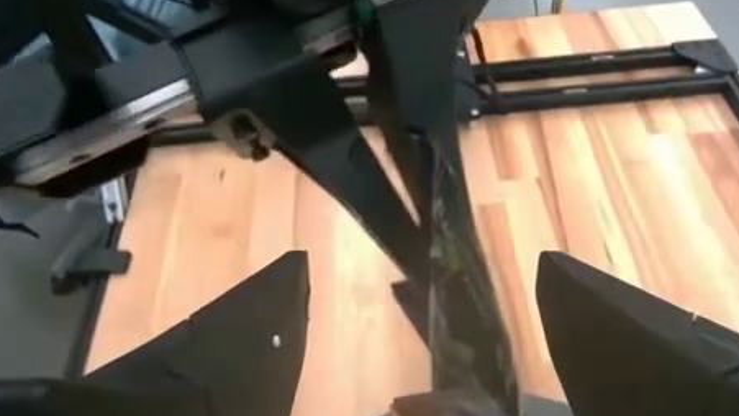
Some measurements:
Q1. From the viewpoint of this shot, is the surface at x=667, y=217 under 30 centimeters away? Answer yes or no.
A1. No

Q2. For this photo, is the surface at x=94, y=92 or the surface at x=574, y=285 closer to the camera?
A2. surface at x=574, y=285

Q3. The surface at x=184, y=94 is how far from the camera? (Unit: cm)
A3. 13

Q4. How far off is the surface at x=710, y=9 from whoever took this picture? (Unit: cm)
A4. 198

